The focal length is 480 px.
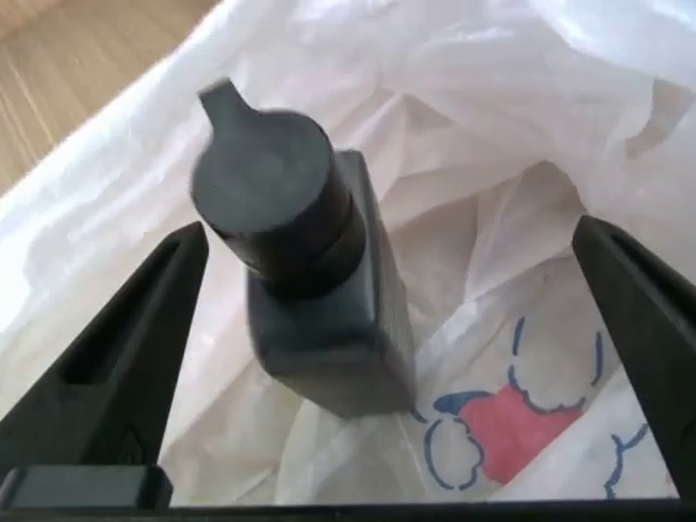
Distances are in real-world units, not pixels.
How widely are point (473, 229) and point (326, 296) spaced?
0.345 feet

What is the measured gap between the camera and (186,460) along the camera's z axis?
7.71 inches

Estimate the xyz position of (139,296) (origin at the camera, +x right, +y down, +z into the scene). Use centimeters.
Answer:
(-4.2, 0.7, 9.6)

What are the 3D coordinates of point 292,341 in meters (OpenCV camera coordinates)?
(-0.014, 0.021, 0.121)

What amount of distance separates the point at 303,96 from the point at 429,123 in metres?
0.05

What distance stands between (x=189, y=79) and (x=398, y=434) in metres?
0.15

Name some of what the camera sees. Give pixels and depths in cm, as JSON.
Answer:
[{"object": "black pump bottle", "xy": [309, 261], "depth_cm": 10.8}]

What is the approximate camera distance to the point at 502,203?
200 mm

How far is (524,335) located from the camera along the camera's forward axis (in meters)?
0.20

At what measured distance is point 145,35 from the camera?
383 mm

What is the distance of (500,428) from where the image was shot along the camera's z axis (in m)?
0.18

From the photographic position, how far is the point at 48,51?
40.4 cm

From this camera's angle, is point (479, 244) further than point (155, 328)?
Yes

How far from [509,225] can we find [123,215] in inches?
5.90

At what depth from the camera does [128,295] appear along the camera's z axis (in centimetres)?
9.4

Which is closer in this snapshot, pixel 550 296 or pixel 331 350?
pixel 331 350

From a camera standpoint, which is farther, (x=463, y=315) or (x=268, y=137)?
(x=463, y=315)

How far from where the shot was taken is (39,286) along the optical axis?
0.16 metres
